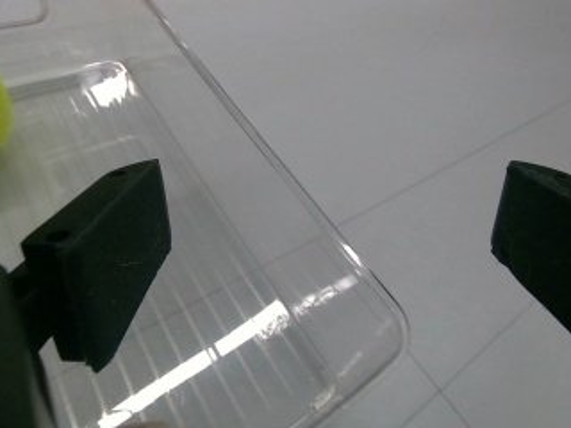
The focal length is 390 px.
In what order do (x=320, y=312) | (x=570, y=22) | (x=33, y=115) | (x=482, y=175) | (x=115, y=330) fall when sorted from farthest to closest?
(x=570, y=22)
(x=482, y=175)
(x=33, y=115)
(x=320, y=312)
(x=115, y=330)

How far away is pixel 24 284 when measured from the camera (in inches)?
2.71

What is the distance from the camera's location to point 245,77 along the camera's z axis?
275 millimetres

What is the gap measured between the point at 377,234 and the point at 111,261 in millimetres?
157

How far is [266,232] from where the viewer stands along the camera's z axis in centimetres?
20.0

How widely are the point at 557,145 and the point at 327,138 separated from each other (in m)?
0.182

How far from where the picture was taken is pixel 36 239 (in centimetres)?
6.7

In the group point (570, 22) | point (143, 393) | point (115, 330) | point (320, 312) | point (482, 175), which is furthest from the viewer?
point (570, 22)

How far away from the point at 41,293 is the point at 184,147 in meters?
0.168

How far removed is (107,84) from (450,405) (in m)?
0.262

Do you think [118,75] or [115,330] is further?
[118,75]

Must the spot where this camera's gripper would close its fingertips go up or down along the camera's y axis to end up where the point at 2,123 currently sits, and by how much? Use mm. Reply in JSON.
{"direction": "up", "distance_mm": 37}

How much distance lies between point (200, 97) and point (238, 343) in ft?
0.534

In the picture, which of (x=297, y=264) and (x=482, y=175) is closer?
(x=297, y=264)

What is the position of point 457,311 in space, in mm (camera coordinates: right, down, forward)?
(86, 48, 188)

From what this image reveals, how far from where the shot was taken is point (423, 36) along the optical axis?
1.140 feet

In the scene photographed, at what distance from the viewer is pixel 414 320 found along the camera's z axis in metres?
0.182

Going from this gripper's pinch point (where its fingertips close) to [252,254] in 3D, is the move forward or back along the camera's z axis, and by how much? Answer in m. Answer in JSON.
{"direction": "forward", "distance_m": 0.084}

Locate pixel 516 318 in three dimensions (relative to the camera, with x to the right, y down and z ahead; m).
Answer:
(0.117, 0.053, 0.189)

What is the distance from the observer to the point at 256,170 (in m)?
0.224

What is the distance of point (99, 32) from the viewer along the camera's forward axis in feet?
0.926

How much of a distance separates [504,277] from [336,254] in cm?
9.4

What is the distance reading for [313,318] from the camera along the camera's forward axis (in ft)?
0.578

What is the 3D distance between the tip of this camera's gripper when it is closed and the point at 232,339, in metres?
0.089

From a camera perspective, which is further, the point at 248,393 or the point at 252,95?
the point at 252,95

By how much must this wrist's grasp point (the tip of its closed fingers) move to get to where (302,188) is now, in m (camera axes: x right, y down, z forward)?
(-0.001, -0.010, 0.114)

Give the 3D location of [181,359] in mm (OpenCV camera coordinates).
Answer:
(-42, 59, 158)
